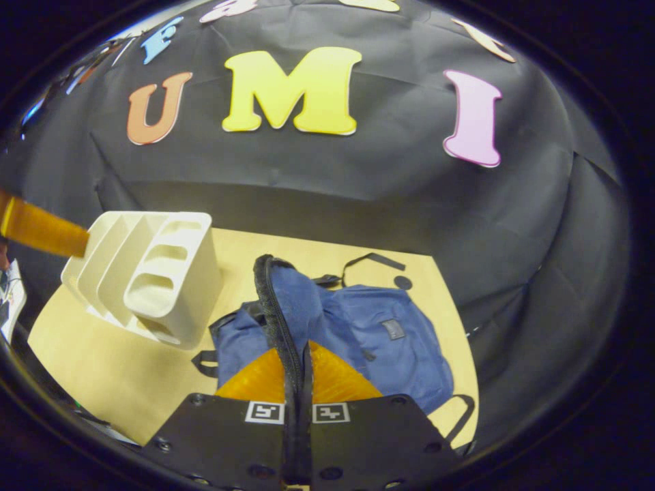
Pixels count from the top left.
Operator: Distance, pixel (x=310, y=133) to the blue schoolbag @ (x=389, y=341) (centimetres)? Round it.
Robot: 54 centimetres.
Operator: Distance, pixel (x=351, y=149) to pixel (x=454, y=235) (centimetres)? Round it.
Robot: 40 centimetres.
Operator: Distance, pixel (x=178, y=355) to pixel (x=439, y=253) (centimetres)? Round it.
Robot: 76 centimetres.
